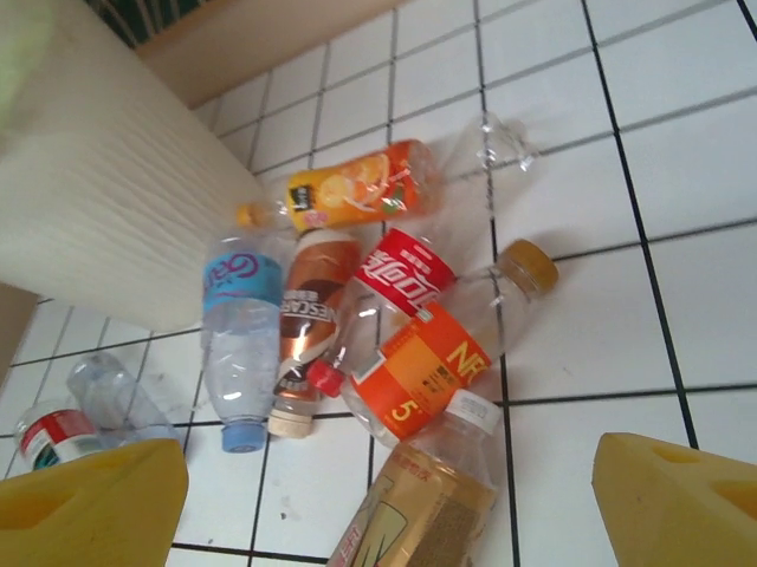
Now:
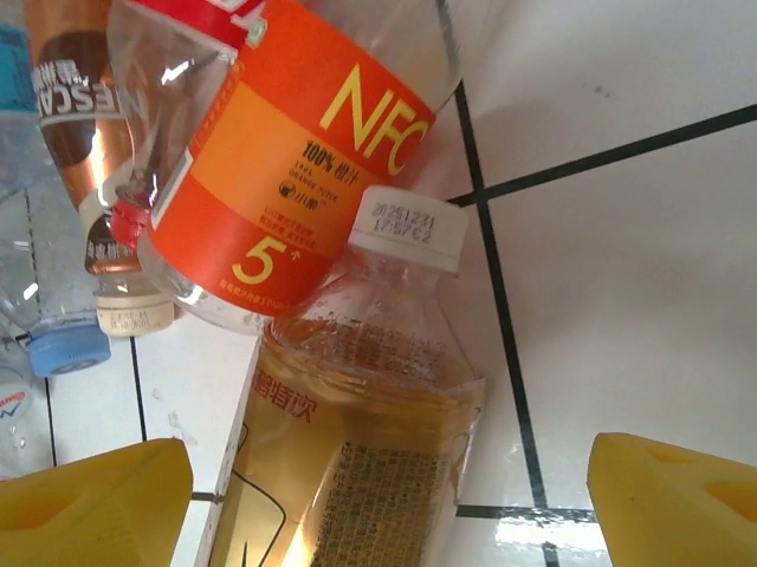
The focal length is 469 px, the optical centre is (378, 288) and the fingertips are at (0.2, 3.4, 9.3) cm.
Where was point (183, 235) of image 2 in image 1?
[373, 389]
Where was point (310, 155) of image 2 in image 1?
[439, 370]
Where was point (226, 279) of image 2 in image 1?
[387, 414]
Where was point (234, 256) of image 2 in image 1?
[394, 405]
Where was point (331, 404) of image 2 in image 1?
[438, 475]
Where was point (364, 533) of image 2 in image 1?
[440, 540]
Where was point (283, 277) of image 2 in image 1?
[411, 420]
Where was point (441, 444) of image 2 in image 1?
[479, 506]
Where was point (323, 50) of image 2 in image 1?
[453, 330]
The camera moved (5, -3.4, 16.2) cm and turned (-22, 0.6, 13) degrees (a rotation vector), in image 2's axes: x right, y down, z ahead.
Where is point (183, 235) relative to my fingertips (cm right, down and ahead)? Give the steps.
In image 1: (373, 389)
Lens distortion: small
Corrected for the turn = (373, 389) rotated by (22, -0.6, -13) degrees = (370, 207)
Disparity in x = 370 - 183 = 187 px
Pixels from centre = 370 - 378 = -8 px
Depth = (focal length * move right - pixels from centre * move ahead) / disparity = (469 * 5 - (-8) * 16.2) / 187 = (2345 - (-129.6)) / 187 = 2474.6 / 187 = 13.2 cm
Right of the camera = (x - centre x) * depth / focal length = (183 - 378) * 13.2 / 469 = -5.5 cm
Down from the camera = (y - centre y) * depth / focal length = (235 - 288) * 13.2 / 469 = -1.5 cm
Offset = (right, down, depth) - fingertips = (-5.5, -1.5, 13.2) - (0.2, 3.4, 9.3) = (-5.7, -4.9, 3.9) cm
Would closing now pinch that exact spot? no
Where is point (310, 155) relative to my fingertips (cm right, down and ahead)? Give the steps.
In image 1: (439, 370)
Lens distortion: small
Corrected for the turn = (439, 370) rotated by (22, -0.6, -13) degrees = (431, 174)
Disparity in x = 431 - 310 = 121 px
Pixels from centre = 431 - 378 = 53 px
Depth = (focal length * move right - pixels from centre * move ahead) / disparity = (469 * 5 - 53 * 16.2) / 121 = (2345 - 858.6) / 121 = 1486.4 / 121 = 12.3 cm
Right of the camera = (x - centre x) * depth / focal length = (310 - 378) * 12.3 / 469 = -1.8 cm
Down from the camera = (y - centre y) * depth / focal length = (155 - 288) * 12.3 / 469 = -3.5 cm
Offset = (right, down, depth) - fingertips = (-1.8, -3.5, 12.3) - (0.2, 3.4, 9.3) = (-2.0, -6.9, 3.0) cm
Would closing now pinch that exact spot? no
